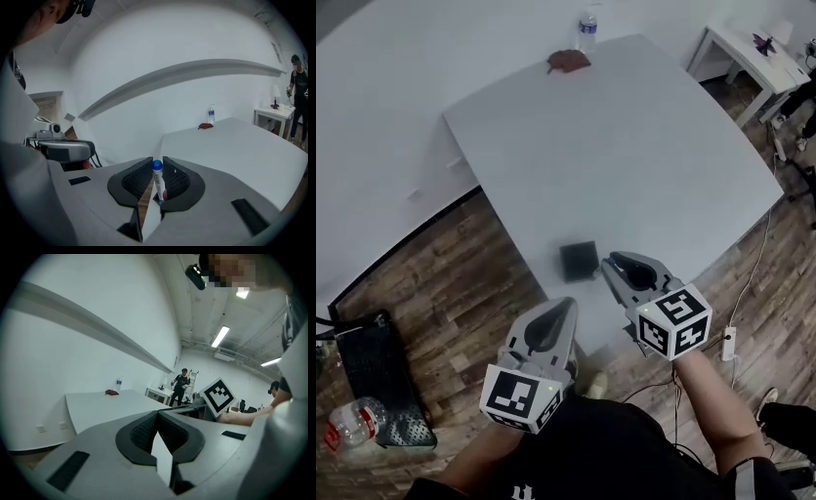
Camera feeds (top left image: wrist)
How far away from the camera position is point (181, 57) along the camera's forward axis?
1.551ft

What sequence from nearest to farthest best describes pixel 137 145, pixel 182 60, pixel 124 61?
pixel 182 60 → pixel 124 61 → pixel 137 145

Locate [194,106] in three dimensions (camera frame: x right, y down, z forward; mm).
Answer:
(416, -168, 699)

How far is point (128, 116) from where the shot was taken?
848 millimetres

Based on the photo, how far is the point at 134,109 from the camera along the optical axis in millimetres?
813

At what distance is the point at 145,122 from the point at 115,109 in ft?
1.428

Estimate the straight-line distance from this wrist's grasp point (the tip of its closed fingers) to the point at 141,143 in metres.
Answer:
0.869

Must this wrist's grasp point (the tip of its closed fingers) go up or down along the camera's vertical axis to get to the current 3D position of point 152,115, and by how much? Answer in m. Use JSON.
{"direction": "up", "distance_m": 0.128}

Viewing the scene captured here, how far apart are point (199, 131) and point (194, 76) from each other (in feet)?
1.835

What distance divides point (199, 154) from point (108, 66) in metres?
1.145

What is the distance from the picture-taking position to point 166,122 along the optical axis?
0.795m

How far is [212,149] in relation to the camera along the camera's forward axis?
14.65 inches

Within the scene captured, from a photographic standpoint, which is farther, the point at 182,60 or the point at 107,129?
the point at 107,129

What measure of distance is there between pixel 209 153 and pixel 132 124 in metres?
0.809

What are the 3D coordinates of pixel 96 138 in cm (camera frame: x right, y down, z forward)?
(-103.5, 28.1, 106.2)

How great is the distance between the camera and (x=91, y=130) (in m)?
1.037

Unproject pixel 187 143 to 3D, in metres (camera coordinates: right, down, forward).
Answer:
(0.259, 0.168, 0.550)

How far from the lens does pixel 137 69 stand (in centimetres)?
55.8

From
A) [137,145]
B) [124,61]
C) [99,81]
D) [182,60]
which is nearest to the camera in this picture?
[182,60]

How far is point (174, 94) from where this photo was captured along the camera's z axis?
0.699 metres

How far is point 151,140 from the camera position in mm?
886

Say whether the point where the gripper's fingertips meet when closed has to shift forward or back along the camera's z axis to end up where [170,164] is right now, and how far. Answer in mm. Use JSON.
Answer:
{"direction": "back", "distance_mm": 25}

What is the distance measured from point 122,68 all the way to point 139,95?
0.331 m

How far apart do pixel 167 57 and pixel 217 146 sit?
0.785 meters

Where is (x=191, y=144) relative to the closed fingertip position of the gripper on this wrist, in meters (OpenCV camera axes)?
(0.285, 0.117, 0.404)

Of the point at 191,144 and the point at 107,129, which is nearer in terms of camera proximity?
the point at 191,144
